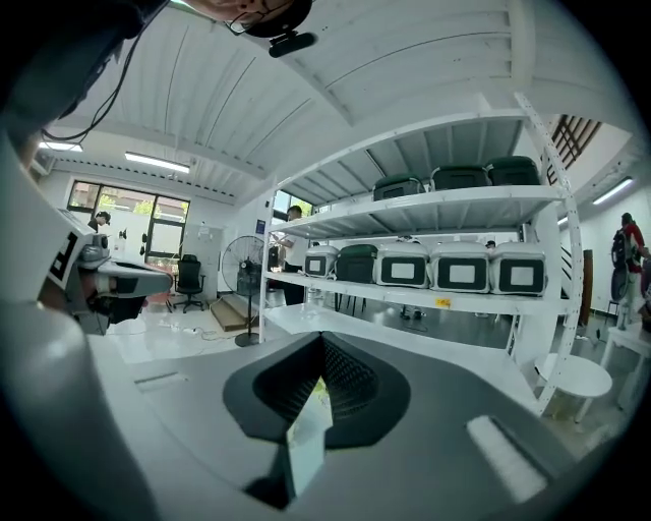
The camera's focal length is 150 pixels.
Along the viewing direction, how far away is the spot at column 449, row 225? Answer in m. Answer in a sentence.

It's roughly 0.85 meters from the lens.

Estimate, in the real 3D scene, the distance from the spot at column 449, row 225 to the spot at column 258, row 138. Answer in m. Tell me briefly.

2.55 meters

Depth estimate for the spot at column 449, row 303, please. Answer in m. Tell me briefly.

Roughly 0.46 meters.

